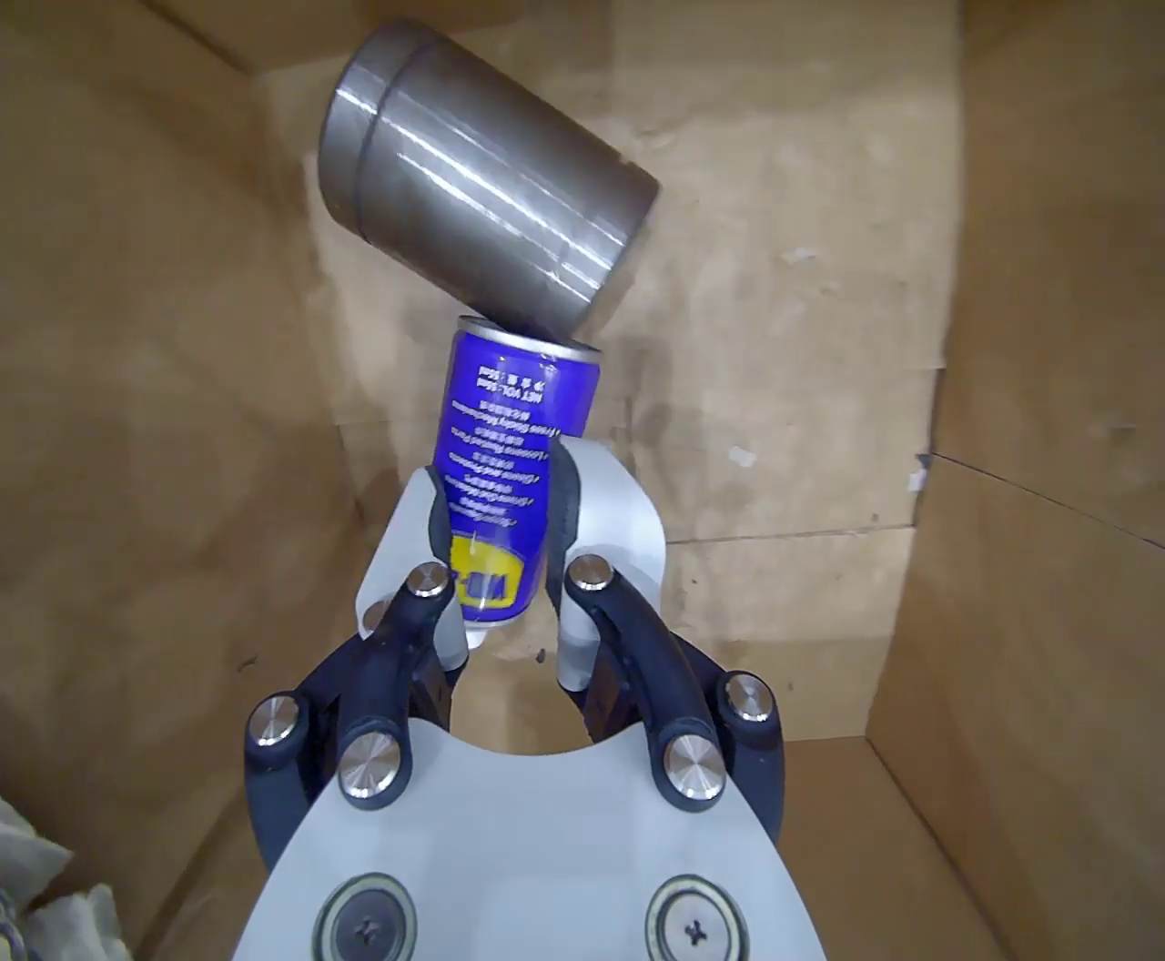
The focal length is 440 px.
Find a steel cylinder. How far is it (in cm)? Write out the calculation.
Position in the image: (447, 165)
Edge pixels: (334, 92), (613, 272)
Apparent size = √((613 − 334)² + (272 − 92)²) = 332 px
True size ≈ 6.7 cm
Depth = focal length × true size ÷ apparent size = 440 × 6.7 ÷ 332 = 8.9 cm
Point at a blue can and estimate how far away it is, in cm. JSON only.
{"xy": [515, 391], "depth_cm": 10.9}
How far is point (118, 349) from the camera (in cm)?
9.0
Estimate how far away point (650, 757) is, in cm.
6.0
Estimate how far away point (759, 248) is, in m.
0.14
